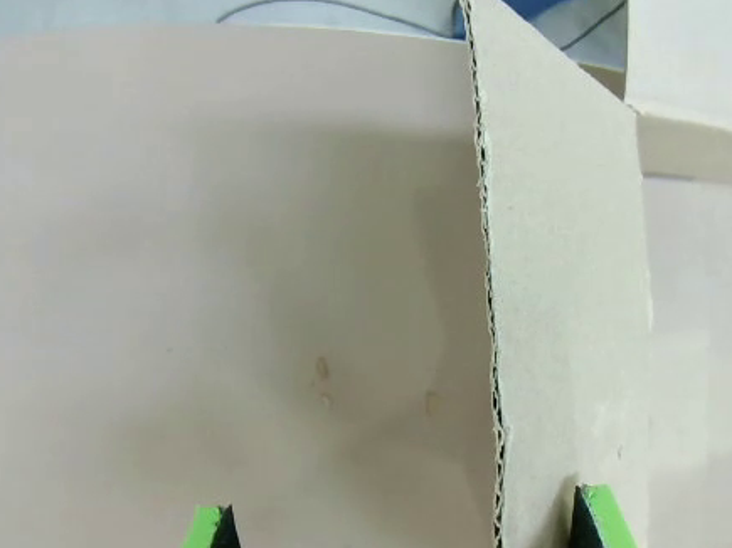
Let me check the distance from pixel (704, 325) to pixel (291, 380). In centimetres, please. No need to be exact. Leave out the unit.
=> 25
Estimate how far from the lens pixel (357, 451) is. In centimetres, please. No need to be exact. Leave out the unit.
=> 29
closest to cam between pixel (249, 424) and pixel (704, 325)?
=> pixel (249, 424)
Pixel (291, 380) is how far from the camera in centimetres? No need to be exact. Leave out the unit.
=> 28
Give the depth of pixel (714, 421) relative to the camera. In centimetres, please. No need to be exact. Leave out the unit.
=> 33
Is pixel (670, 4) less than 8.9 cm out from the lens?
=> Nope.
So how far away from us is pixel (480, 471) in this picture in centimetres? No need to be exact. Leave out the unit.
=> 30
